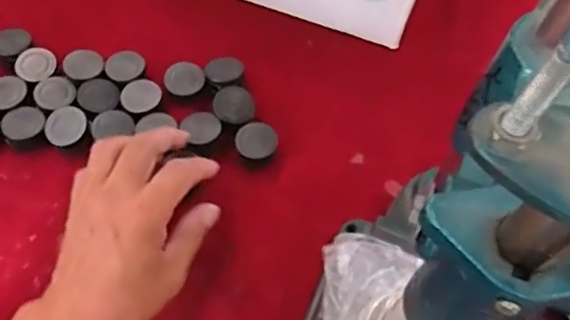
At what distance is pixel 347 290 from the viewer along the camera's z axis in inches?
14.94

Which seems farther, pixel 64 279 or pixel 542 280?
pixel 64 279

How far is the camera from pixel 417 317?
0.939 ft

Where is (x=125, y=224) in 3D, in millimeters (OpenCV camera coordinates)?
(-96, 38, 348)

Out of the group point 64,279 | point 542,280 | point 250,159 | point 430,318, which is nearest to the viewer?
point 542,280

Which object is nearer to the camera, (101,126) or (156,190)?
(156,190)

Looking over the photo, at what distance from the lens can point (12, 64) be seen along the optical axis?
0.472m

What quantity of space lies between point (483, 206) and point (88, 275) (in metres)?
0.229

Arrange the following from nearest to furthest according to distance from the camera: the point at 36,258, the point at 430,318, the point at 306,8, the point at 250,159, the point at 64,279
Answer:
the point at 430,318, the point at 64,279, the point at 36,258, the point at 250,159, the point at 306,8

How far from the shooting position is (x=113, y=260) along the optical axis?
0.342 m

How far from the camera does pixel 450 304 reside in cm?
27.4

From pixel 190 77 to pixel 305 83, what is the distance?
101mm

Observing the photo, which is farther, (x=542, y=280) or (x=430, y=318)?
(x=430, y=318)

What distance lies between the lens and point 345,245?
39.0 cm

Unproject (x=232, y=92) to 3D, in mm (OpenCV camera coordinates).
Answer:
(-43, -54, 468)

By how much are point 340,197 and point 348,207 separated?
1.0cm

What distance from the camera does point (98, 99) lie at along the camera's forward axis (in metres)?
0.462

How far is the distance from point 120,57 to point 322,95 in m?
0.175

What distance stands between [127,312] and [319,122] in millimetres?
225

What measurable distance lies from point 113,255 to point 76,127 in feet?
0.459

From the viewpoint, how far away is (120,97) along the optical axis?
0.461 meters

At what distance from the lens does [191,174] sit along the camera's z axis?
1.268 feet

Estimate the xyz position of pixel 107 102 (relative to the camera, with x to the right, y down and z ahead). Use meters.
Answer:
(-0.142, -0.046, 0.462)
